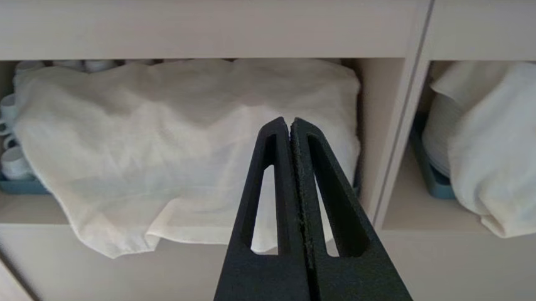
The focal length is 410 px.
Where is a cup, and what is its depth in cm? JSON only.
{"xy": [16, 167], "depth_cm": 87.8}
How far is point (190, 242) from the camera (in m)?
0.827
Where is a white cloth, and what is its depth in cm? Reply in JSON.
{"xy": [135, 132], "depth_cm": 80.3}
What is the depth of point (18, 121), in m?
0.836
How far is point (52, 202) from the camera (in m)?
0.882
